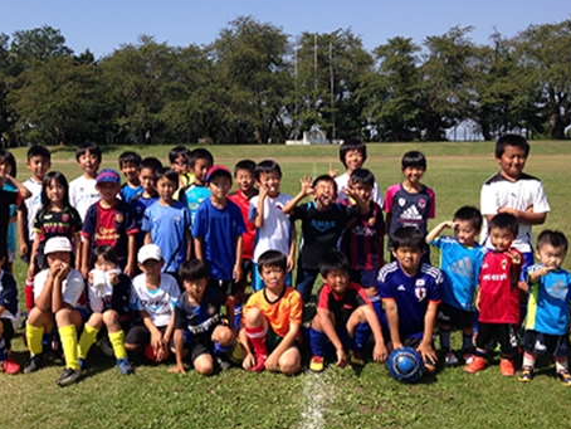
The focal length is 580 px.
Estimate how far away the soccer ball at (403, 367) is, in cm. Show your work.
Edge pixels: (386, 365), (423, 365)
Physical size ≈ 28.8 cm
Size in pixels = 423 - 386 = 37 px
Depth = focal length * physical size / size in pixels = 580 * 28.8 / 37 = 451.5 cm
